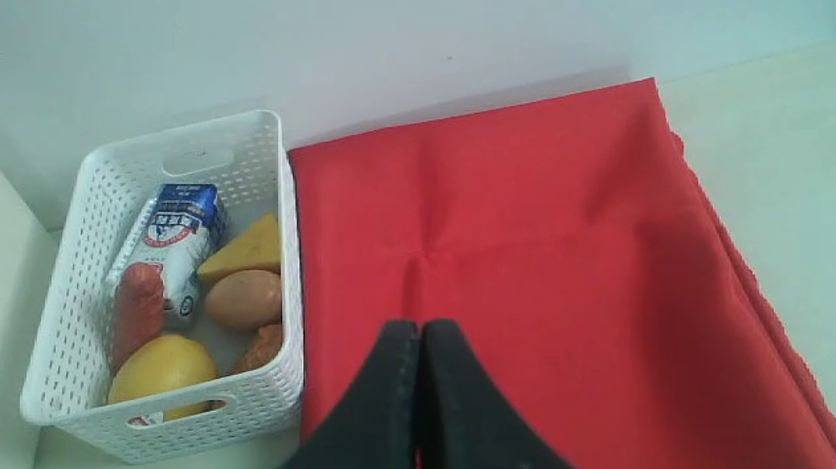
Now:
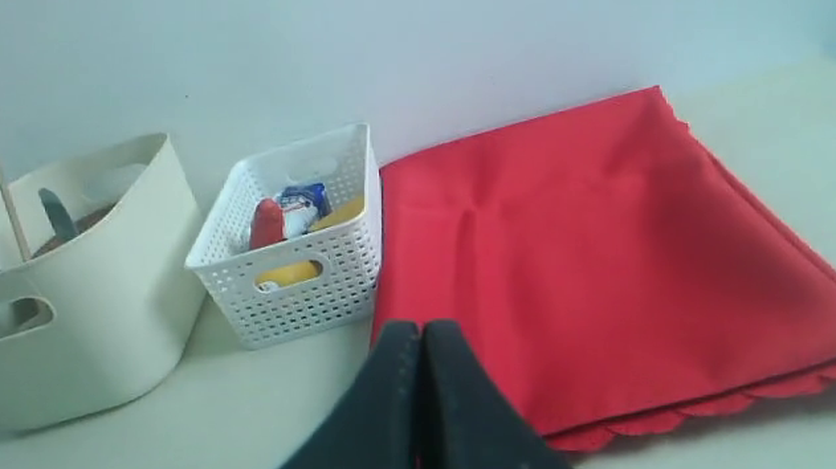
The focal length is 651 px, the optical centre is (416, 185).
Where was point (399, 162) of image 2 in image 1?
[318, 148]
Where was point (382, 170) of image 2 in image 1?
[294, 157]
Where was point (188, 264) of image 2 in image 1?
[26, 410]
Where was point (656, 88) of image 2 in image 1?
[650, 81]
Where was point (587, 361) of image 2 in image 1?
out of view
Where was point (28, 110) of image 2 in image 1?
out of view
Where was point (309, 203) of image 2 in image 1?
[197, 224]
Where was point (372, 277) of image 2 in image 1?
[294, 396]
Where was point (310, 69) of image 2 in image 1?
[191, 31]
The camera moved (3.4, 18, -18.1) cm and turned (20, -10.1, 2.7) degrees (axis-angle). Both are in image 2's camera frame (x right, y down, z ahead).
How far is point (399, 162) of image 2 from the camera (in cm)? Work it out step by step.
In image 1: (318, 148)
Lens distortion: small
With the camera's turn undone = (318, 148) rotated by (-20, 10.1, -2.7) degrees = (437, 383)
Disparity in y = 383 − 162 = 221 px
Pixels from centre = 383 − 185 = 198 px
Depth = (focal length × move down − pixels from centre × move ahead) / disparity = (651 × 18 − 198 × (-18.1)) / 221 = (11718 − (-3583.8)) / 221 = 15301.8 / 221 = 69.2 cm
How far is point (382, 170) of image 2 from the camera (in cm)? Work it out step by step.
In image 1: (294, 157)
Lens distortion: small
With the camera's turn undone = (294, 157) rotated by (-20, 10.1, -2.7) degrees = (413, 393)
Disparity in y = 393 − 170 = 223 px
Pixels from centre = 393 − 185 = 208 px
Depth = (focal length × move down − pixels from centre × move ahead) / disparity = (651 × 18 − 208 × (-18.1)) / 223 = (11718 − (-3764.8)) / 223 = 15482.8 / 223 = 69.4 cm
